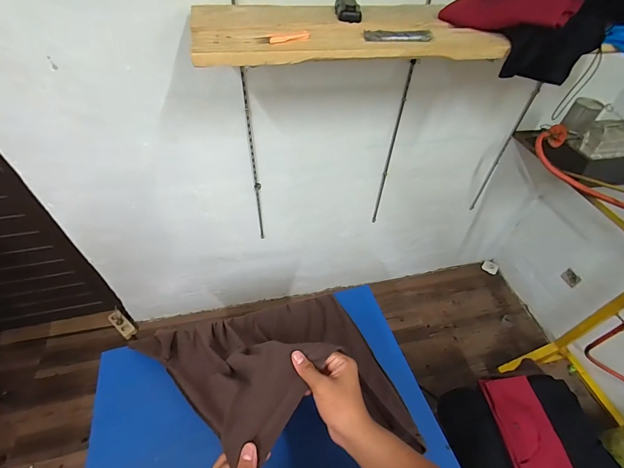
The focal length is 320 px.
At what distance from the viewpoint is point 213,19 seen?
0.669 meters

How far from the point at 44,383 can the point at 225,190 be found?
1258 millimetres

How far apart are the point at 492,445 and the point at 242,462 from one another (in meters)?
0.923

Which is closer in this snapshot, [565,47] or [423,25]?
[565,47]

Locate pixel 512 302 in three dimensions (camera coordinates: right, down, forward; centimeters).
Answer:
(115.0, 39.0, 181.5)

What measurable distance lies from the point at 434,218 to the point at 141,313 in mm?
1531

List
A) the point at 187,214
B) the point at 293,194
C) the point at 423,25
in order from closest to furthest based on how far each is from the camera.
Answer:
1. the point at 423,25
2. the point at 187,214
3. the point at 293,194

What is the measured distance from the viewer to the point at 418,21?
2.374ft

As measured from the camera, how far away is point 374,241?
1587 millimetres

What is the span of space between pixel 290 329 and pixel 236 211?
574mm

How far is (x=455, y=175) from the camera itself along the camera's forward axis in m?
1.374

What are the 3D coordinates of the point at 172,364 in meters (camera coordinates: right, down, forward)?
(-0.316, 0.297, 0.735)

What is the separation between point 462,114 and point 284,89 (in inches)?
24.46

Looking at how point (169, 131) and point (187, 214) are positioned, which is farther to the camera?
point (187, 214)

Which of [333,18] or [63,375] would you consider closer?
[333,18]

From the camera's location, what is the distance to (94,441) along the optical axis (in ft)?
2.093

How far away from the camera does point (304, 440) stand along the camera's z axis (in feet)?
2.653

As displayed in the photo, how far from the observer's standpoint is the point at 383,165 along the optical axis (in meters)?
1.240

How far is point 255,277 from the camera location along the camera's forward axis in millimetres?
1654

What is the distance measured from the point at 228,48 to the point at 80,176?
0.755 metres

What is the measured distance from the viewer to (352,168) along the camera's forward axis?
1.296 metres

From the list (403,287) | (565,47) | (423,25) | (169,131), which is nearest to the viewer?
(565,47)

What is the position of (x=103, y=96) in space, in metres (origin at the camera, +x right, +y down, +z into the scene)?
(-0.545, -0.360, 0.856)
